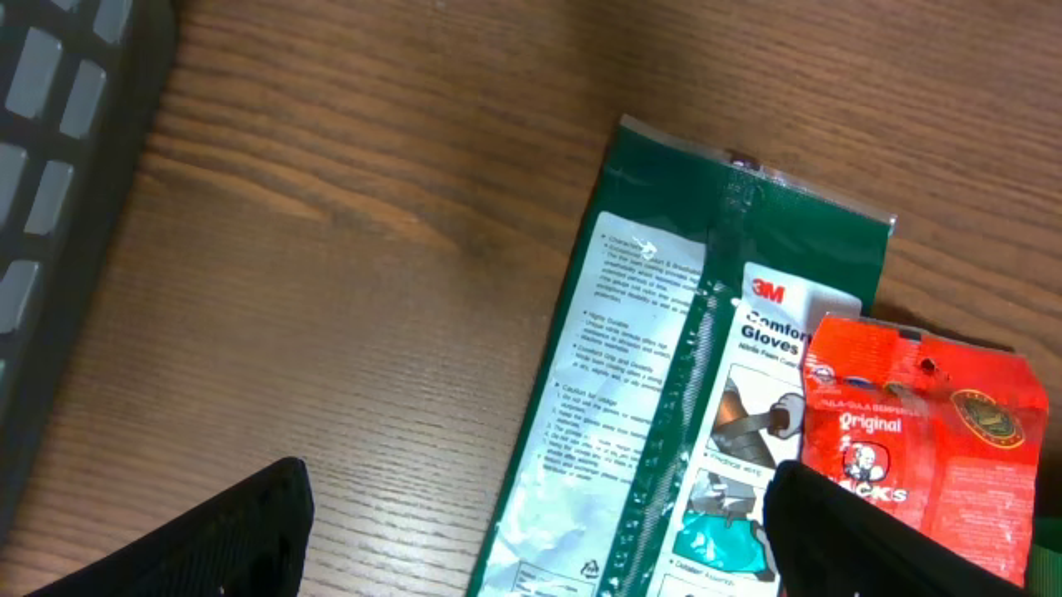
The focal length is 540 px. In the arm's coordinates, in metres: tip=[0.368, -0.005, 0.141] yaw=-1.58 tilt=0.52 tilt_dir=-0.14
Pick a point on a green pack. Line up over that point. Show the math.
Green pack: pixel (720, 254)
Spot straight below the gripper: (503, 390)
Offset right in the image ≈ 0.098 m
Offset up in the image ≈ 0.063 m
Image right, in the arm's axes = (cos(yaw), sin(yaw)) = (cos(-1.58), sin(-1.58)) = (-0.009, -1.000)
Image up, in the arm's axes = (-sin(yaw), cos(yaw)) = (1.000, -0.009)
Move = offset right × image right + offset up × image up = 0.098 × (-0.009, -1.000) + 0.063 × (1.000, -0.009) = (0.062, -0.099) m
Goal = tip + move = (0.368, -0.005) + (0.062, -0.099) = (0.430, -0.104) m
Distance to move = √(0.062² + (-0.099)²) = 0.117 m
Lined up to begin with (within 0.02 m)? 0.117 ≥ 0.02, so no
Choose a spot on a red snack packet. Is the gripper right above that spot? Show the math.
Red snack packet: pixel (926, 403)
Spot straight below the gripper: (503, 390)
Offset right in the image ≈ 0.179 m
Offset up in the image ≈ -0.002 m
Image right, in the arm's axes = (cos(yaw), sin(yaw)) = (cos(-1.58), sin(-1.58)) = (-0.009, -1.000)
Image up, in the arm's axes = (-sin(yaw), cos(yaw)) = (1.000, -0.009)
Move = offset right × image right + offset up × image up = 0.179 × (-0.009, -1.000) + (-0.002) × (1.000, -0.009) = (-0.004, -0.179) m
Goal = tip + move = (0.368, -0.005) + (-0.004, -0.179) = (0.364, -0.184) m
Distance to move = √((-0.004)² + (-0.179)²) = 0.179 m
Lined up (within 0.02 m)? 0.179 ≥ 0.02, so no
